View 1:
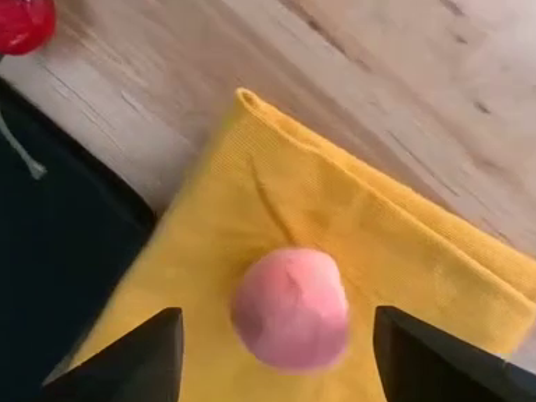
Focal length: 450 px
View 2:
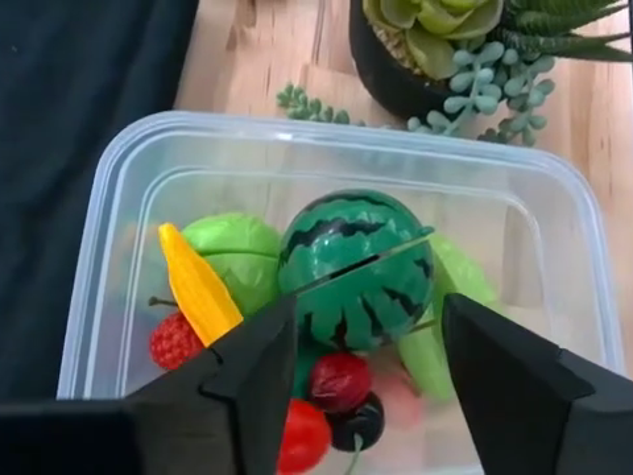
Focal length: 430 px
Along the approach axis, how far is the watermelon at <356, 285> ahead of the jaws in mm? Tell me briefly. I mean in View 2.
33 mm along the approach axis.
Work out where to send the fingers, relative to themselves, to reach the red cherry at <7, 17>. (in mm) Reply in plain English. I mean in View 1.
67 mm to the left, 70 mm up and 24 mm forward to reach the red cherry at <7, 17>.
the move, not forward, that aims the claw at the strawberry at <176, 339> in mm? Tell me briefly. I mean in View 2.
Roughly 71 mm to the left and 33 mm down.
